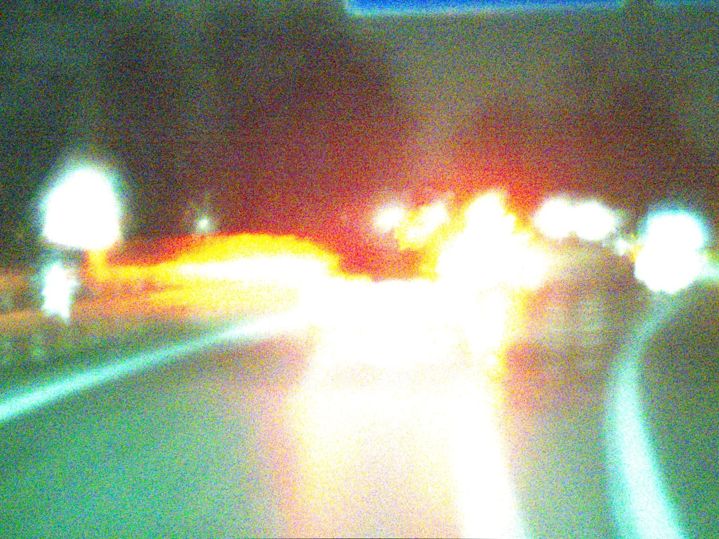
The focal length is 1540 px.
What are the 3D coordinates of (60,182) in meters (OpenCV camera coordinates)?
(-4.82, -1.40, 24.81)

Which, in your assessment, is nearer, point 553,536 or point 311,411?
point 553,536

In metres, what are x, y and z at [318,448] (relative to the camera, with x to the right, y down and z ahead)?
(-0.31, 1.34, 11.55)

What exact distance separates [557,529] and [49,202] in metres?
17.7

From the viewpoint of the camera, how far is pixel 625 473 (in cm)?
1037

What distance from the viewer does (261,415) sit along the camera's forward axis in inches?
525

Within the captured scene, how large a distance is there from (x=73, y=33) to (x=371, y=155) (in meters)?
5.14

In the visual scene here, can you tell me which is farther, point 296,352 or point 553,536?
point 296,352

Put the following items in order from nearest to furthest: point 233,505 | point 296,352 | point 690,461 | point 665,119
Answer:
point 233,505 < point 690,461 < point 296,352 < point 665,119

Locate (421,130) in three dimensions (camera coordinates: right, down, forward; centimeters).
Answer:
(101, -224, 2492)

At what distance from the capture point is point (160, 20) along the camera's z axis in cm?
2900

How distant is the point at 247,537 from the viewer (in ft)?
26.7

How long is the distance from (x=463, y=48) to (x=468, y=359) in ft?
34.3

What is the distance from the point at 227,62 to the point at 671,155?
7.35m

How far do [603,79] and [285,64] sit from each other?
5.11m

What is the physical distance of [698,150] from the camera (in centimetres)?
2489

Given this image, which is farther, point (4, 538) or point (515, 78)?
point (515, 78)

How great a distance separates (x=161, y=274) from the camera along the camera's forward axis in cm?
2503

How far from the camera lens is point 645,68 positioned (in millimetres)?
24768

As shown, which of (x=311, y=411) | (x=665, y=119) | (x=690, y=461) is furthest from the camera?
(x=665, y=119)

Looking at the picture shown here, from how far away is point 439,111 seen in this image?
81.6 feet

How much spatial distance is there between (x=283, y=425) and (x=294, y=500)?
3.90 meters

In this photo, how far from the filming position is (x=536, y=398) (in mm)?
15661
